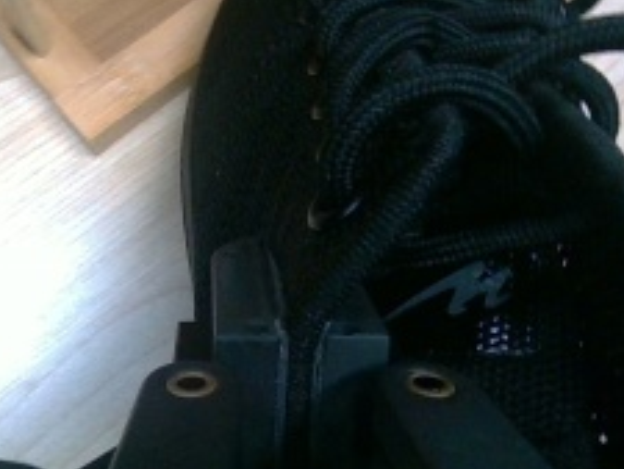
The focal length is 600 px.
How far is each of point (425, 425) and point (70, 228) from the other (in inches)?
5.85

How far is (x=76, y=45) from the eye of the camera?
0.642ft

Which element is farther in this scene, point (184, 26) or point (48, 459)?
point (184, 26)

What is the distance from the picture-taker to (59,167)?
0.190m

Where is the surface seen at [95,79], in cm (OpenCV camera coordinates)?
(-7.1, -5.1, 19.2)

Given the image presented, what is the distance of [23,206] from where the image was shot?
185mm

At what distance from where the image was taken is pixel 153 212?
0.621 ft

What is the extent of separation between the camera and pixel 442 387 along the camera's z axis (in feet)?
0.256

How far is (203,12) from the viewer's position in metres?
0.207

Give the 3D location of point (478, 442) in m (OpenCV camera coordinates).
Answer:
(0.017, 0.022, 0.066)

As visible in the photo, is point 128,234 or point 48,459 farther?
point 128,234

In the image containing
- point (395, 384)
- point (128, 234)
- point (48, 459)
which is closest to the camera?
point (395, 384)

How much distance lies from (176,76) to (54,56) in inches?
1.65

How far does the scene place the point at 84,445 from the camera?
0.537 feet

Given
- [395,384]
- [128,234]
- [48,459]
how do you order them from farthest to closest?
1. [128,234]
2. [48,459]
3. [395,384]

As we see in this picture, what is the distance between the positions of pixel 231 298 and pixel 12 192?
0.436 ft

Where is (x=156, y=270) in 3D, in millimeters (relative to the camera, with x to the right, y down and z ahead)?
(-49, 11, 183)

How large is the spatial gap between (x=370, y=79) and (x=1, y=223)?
0.136 meters

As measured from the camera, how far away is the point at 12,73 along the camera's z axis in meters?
0.199

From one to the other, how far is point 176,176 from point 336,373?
12.8 cm

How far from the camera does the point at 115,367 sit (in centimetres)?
17.2

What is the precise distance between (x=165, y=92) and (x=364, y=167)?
0.403ft

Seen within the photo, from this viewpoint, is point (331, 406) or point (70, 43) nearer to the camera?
point (331, 406)
